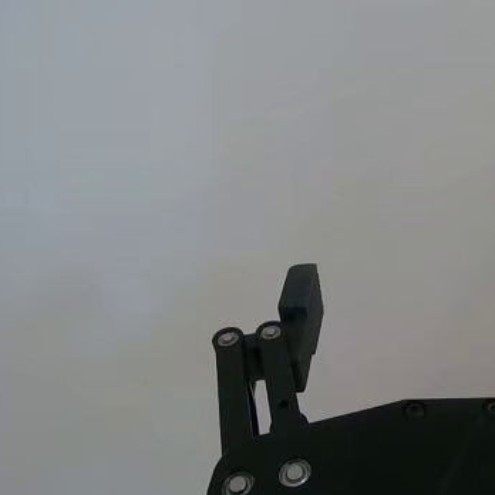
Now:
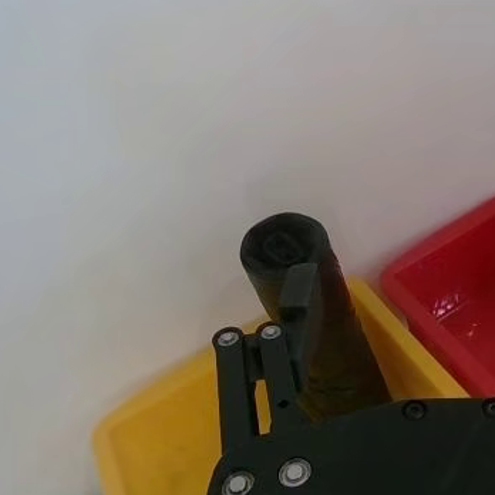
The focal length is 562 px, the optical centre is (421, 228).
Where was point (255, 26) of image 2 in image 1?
hidden
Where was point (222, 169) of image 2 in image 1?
out of view
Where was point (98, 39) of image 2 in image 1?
out of view
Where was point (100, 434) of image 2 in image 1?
out of view
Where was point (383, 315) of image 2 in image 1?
out of view
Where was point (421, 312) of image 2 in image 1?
out of view
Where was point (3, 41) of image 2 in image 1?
out of view
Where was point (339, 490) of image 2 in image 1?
on the gripper
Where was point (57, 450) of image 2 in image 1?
out of view
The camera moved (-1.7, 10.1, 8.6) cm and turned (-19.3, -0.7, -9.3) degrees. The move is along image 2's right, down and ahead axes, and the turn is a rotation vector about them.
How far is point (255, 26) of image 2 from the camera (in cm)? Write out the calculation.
Same point in image 1: hidden, so can't triangulate
Depth ~ 26.9 cm
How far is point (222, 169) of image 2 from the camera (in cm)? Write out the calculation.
Same point in image 1: out of view, so can't triangulate
Depth ~ 29.7 cm
